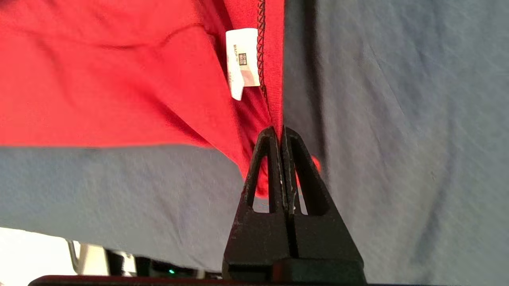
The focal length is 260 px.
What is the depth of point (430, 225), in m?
0.161
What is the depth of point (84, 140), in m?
0.177
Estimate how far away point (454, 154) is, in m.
0.142
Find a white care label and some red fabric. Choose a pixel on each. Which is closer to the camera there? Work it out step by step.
White care label: at (243, 37), depth: about 12.0 cm
Red fabric: at (113, 64), depth: about 15.6 cm
Depths: 12.0 < 15.6
Closer to the camera: white care label
